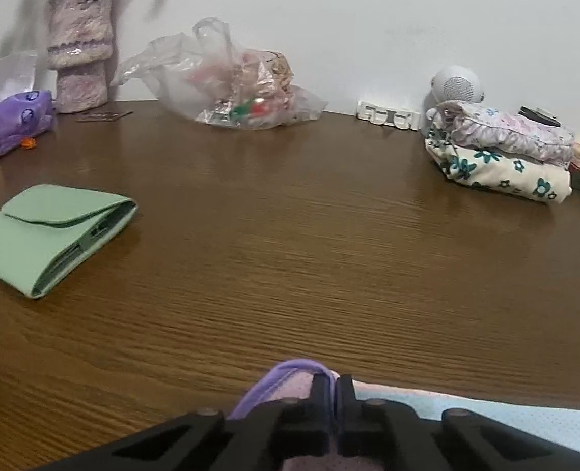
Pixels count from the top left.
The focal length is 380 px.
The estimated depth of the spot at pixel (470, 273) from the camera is 25.4 cm.
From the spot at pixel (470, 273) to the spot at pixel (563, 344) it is 8.7 cm.
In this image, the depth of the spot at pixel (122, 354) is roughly 17.2 cm.
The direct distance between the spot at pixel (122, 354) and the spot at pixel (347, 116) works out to 53.9 cm.
